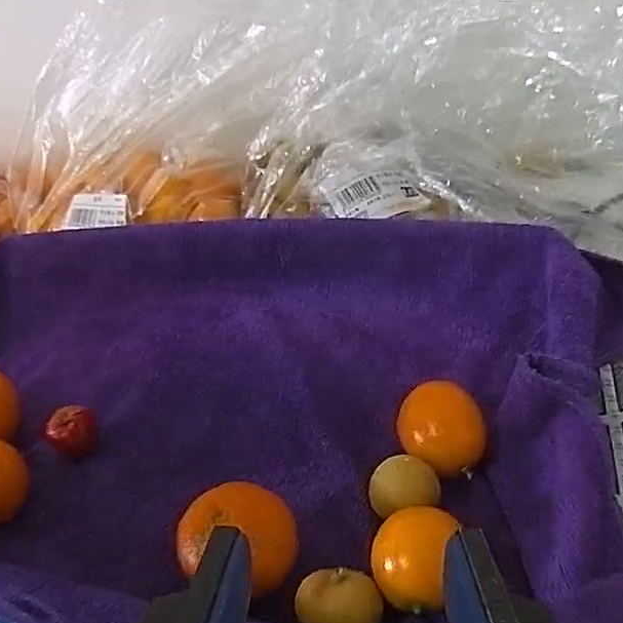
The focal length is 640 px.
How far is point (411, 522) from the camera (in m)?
0.193
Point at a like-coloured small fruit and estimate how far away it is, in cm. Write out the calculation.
Position in the image: (337, 600)
Opposite edges: (294, 598), (384, 604)
Apparent size = √((384 - 294)² + (604 - 598)²) = 90 px
Actual size ≈ 2.7 cm
Depth = focal length · actual size / apparent size = 640 · 2.7 / 90 = 19.2 cm
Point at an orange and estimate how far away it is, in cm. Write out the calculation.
Position in the image: (405, 554)
Opposite edges: (400, 609), (421, 506)
Apparent size = √((421 - 400)² + (609 - 506)²) = 105 px
Actual size ≈ 3.3 cm
Depth = focal length · actual size / apparent size = 640 · 3.3 / 105 = 20.1 cm
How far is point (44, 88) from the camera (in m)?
0.366
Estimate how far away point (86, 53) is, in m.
0.347
